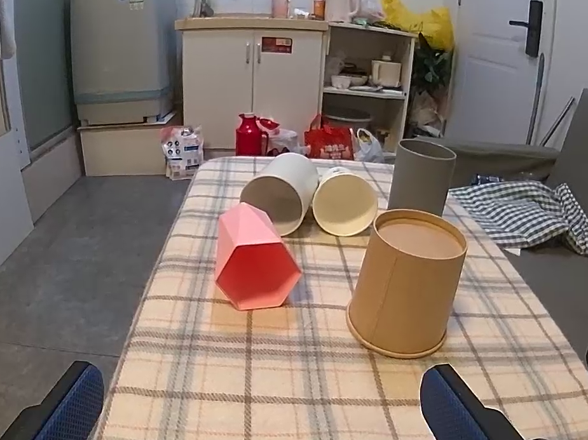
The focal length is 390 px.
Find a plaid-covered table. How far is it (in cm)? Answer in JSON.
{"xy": [276, 425], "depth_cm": 22.9}
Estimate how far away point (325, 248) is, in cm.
41.5
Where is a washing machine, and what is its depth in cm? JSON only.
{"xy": [123, 50], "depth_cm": 161.7}
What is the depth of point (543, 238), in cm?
80.5
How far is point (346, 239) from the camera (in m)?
0.43
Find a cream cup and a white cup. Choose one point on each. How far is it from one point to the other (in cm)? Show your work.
Cream cup: pixel (344, 200), depth ≈ 42.7 cm
White cup: pixel (279, 193), depth ≈ 41.8 cm
Gap across the image ≈ 7.3 cm
Depth gap = 42.7 - 41.8 = 0.9 cm
Distance = sqrt(gap across the image^2 + depth gap^2) = sqrt(7.3^2 + 0.9^2) = 7.4 cm
